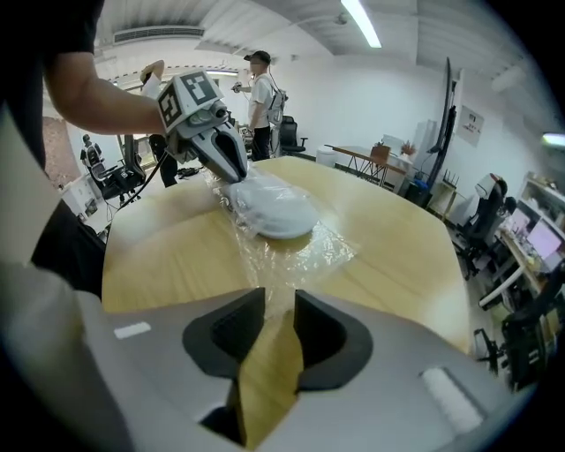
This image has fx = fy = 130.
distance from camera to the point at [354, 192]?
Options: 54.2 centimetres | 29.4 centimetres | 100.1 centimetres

29.4 centimetres

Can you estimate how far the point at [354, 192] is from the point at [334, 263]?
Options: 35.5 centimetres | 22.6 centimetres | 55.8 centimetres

22.6 centimetres

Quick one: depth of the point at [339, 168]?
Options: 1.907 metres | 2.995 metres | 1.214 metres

2.995 metres

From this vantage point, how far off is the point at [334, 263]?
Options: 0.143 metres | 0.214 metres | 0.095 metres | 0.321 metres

0.143 metres

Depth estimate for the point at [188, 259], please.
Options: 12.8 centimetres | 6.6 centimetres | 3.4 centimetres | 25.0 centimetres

12.8 centimetres

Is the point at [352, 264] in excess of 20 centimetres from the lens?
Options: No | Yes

No

